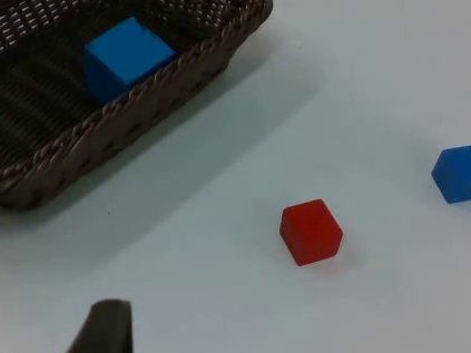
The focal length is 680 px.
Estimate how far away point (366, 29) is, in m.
0.610
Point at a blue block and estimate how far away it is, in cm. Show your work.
Pixel: (467, 174)
Edge pixels: (461, 148), (470, 199)
Size in the image = √((470 − 461)² + (199 − 148)²) = 52 px
Real size ≈ 3.6 cm
Distance = focal length × real size / size in the image = 680 × 3.6 / 52 = 47.1 cm
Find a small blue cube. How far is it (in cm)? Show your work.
Pixel: (127, 54)
Edge pixels: (86, 82), (155, 34)
Size in the image = √((155 − 86)² + (82 − 34)²) = 84 px
Real size ≈ 6.5 cm
Distance = focal length × real size / size in the image = 680 × 6.5 / 84 = 52.6 cm
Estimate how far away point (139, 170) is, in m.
0.506
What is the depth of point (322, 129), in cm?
53.0
